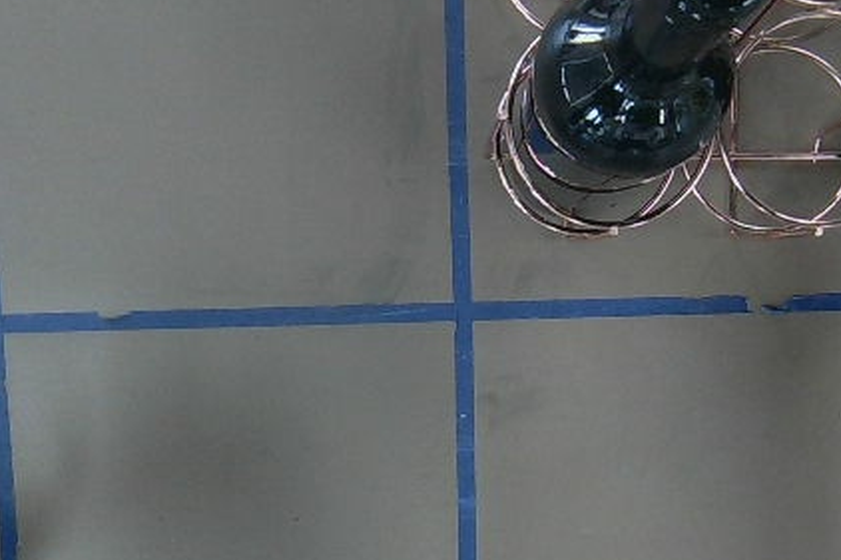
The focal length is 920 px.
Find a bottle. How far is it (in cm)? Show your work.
Location: (636, 64)
Endpoints: (563, 6), (735, 65)
Size in pixels = √((735 - 563)² + (65 - 6)²) = 182 px
Physical size ≈ 6.2 cm
Depth = focal length · physical size / size in pixels = 920 · 6.2 / 182 = 31.3 cm
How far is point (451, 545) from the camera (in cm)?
50.1
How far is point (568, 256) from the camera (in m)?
0.486
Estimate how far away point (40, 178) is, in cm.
46.8
